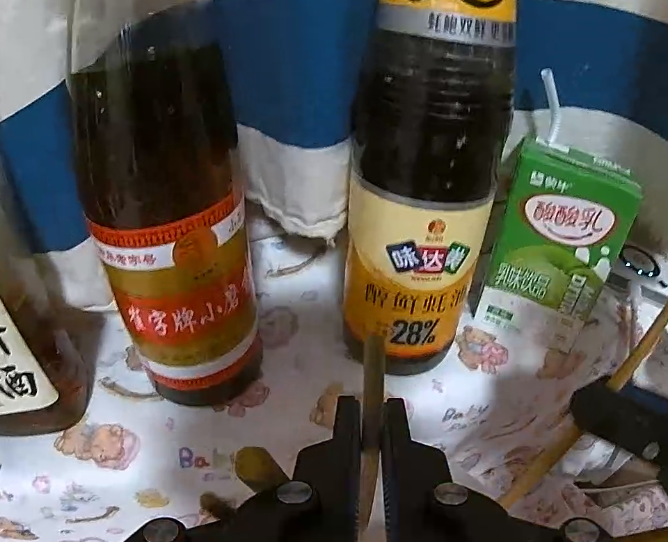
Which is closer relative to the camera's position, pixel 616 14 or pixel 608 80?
pixel 616 14

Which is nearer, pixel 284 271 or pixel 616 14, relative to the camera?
pixel 616 14

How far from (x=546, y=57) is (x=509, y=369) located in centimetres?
16.7

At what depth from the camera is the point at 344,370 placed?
21.2 centimetres

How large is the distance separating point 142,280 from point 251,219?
11.1 cm

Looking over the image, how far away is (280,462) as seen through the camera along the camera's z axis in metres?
0.17

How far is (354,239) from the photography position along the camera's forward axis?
17.9cm

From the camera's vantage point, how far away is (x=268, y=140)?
0.18m

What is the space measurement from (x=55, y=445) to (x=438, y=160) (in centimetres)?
21.3

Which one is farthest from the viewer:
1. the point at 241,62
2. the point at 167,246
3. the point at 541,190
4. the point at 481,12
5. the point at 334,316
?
the point at 334,316

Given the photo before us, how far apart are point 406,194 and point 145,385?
157 millimetres

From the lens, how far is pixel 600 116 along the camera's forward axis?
20.1 centimetres

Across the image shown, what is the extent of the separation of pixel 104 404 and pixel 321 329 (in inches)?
4.91

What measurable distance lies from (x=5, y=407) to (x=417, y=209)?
0.20m

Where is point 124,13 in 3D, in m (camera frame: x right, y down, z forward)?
(-0.063, -0.077, 0.099)

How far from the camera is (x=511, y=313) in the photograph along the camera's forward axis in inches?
9.05

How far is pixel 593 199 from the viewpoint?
174 millimetres

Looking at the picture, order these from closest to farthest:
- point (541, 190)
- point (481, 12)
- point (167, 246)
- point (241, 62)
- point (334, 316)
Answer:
point (481, 12) < point (167, 246) < point (241, 62) < point (541, 190) < point (334, 316)

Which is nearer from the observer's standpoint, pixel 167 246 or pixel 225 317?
pixel 167 246

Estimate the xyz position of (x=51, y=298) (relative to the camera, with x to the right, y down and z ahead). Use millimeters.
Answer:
(-135, 11, 171)

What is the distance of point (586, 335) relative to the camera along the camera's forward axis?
0.24 metres

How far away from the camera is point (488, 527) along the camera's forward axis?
6.3 centimetres

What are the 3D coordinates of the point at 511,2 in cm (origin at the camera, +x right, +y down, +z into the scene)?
(5.6, -9.1, 11.3)
